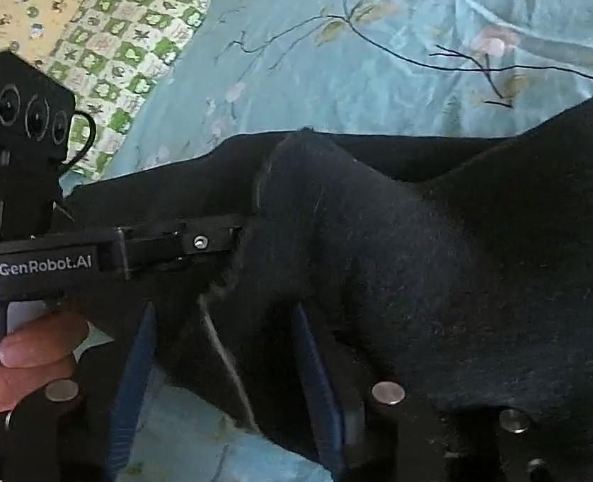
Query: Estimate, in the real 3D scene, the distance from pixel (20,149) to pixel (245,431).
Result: 16.2 cm
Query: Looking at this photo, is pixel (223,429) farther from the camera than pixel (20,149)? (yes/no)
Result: yes
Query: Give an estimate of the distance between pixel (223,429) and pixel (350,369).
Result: 12.2 cm
